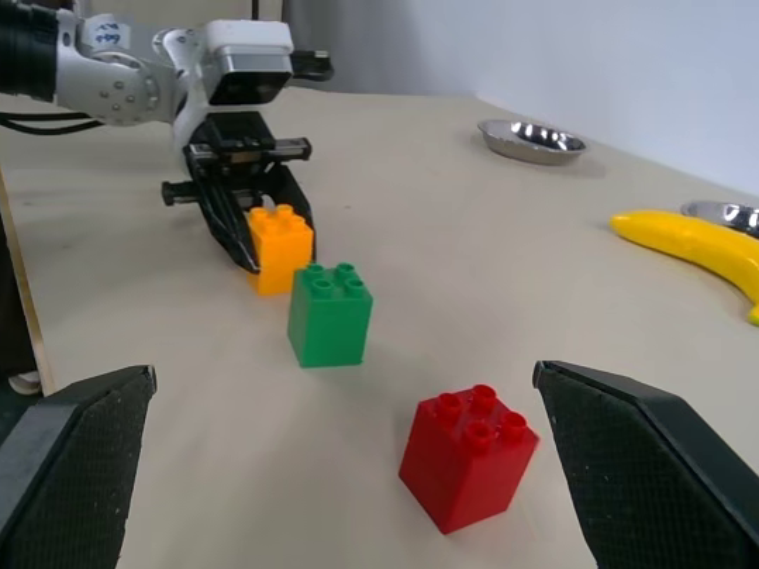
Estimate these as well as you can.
Would the red cube go between two walls 0.93 inches apart? Reply YES or NO.
=> NO
From where this photo was taken, how far away is the red cube? No need to be exact.
=> roughly 7 inches
